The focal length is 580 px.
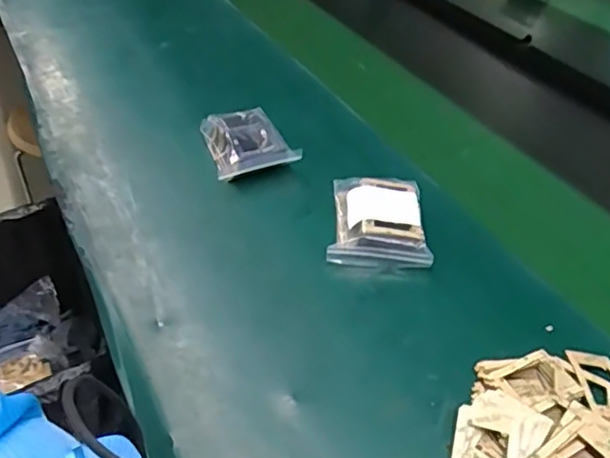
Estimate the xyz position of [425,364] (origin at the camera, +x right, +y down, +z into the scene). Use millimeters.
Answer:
(91, 102, 445)

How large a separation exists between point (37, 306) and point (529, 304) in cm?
67.7

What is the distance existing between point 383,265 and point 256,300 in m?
0.116

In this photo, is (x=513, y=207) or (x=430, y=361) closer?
(x=430, y=361)

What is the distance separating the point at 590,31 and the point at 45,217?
3.190 feet

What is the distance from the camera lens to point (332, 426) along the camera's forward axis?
0.403m

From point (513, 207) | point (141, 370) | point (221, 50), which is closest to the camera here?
point (141, 370)

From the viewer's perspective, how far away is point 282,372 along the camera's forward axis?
1.414 ft

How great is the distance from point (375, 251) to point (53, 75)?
0.531 meters

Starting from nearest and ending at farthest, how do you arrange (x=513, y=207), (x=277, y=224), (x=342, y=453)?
(x=342, y=453)
(x=277, y=224)
(x=513, y=207)

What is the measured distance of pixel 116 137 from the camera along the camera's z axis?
64.9 cm

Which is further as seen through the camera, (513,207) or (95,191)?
(513,207)

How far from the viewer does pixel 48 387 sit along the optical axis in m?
0.583

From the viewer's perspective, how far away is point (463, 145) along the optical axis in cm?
64.1

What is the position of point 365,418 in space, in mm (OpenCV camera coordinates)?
(42, 132, 407)

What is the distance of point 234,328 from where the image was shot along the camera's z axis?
1.519ft

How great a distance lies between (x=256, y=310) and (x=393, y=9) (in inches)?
54.70

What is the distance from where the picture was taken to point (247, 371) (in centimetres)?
43.5

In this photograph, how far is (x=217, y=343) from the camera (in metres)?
0.454

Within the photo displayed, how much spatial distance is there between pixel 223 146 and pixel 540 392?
36.8cm

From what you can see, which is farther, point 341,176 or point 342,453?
point 341,176

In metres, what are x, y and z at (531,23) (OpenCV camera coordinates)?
(0.397, -0.360, 1.039)

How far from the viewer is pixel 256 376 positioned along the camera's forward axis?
1.414ft
